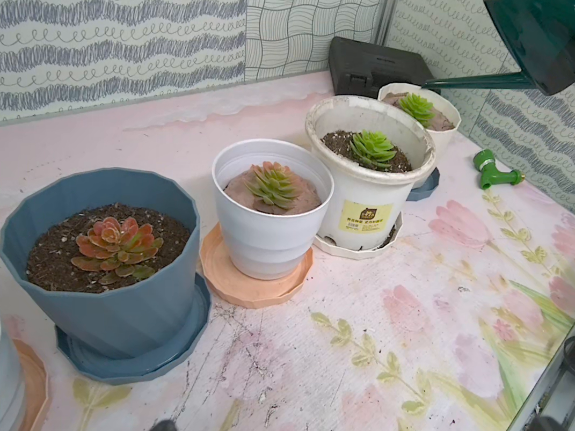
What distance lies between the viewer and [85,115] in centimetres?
64.5

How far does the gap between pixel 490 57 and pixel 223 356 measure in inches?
30.58

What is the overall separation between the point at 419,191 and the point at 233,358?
1.294 ft

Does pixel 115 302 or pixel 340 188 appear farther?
pixel 340 188

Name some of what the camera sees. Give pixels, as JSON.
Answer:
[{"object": "dark green watering can", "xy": [566, 14]}]

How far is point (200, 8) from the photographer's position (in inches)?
27.01

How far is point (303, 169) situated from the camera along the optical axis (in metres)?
0.45

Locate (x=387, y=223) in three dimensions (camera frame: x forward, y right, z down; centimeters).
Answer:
(46.7, 13.6, 0.9)

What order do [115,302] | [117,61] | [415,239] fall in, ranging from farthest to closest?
[117,61]
[415,239]
[115,302]

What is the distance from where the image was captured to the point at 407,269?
0.49 metres

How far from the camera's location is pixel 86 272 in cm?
33.4

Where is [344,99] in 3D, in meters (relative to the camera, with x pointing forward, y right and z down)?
(0.497, 0.081, -0.149)

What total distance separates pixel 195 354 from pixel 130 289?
13.1cm

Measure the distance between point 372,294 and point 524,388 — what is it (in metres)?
0.21

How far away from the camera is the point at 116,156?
1.915ft

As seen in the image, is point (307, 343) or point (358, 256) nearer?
point (307, 343)

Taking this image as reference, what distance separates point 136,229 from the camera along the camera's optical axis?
35.1 centimetres

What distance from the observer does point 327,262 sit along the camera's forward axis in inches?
19.04
